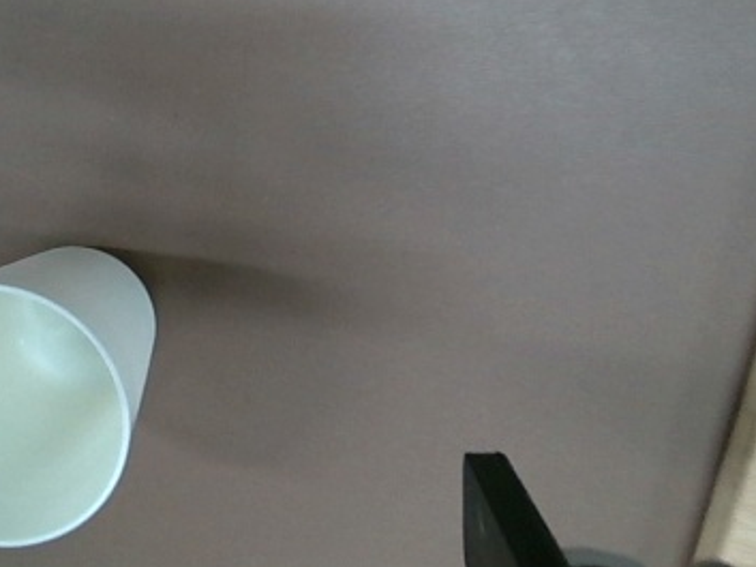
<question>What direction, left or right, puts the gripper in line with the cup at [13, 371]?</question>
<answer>left</answer>
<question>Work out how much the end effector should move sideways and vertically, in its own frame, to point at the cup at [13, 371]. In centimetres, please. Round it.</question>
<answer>left 8 centimetres / down 3 centimetres</answer>
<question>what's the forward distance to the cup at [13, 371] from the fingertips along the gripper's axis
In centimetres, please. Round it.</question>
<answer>12 centimetres</answer>
